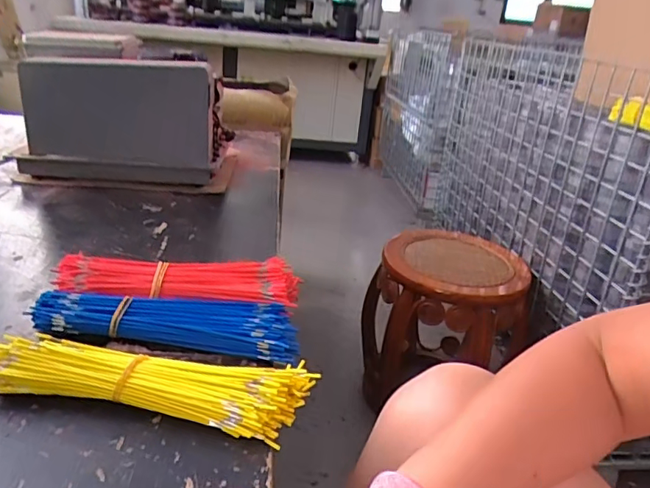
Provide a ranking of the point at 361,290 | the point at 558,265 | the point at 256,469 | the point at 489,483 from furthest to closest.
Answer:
the point at 361,290 > the point at 558,265 > the point at 256,469 > the point at 489,483

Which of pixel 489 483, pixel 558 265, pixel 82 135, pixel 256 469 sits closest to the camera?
pixel 489 483

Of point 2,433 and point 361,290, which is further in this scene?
point 361,290

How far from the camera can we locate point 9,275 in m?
0.588

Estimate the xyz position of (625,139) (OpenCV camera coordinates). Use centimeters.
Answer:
(49.1, -17.1, 85.3)

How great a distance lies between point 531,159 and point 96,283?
3.085 feet

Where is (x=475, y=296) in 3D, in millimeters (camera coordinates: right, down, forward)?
(295, 102, 1016)

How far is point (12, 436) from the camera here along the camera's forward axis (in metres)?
0.381

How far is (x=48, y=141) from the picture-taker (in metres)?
0.853

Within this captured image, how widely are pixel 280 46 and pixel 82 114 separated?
179.7cm

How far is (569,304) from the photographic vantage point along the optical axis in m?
1.011

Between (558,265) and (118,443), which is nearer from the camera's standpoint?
(118,443)

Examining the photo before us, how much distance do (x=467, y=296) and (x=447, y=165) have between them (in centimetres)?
73.5

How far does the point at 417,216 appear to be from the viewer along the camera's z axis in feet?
6.744

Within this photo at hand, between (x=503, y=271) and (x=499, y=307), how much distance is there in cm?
9.7

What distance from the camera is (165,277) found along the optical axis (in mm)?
546

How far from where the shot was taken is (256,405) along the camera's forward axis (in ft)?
1.313

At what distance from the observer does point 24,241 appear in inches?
25.90

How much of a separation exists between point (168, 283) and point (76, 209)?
31.7 cm

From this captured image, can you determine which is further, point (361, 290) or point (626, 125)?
point (361, 290)

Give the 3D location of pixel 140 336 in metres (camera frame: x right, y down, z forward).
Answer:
(-0.173, 0.086, 0.480)

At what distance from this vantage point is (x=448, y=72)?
1.868 m

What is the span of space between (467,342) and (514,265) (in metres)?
0.235
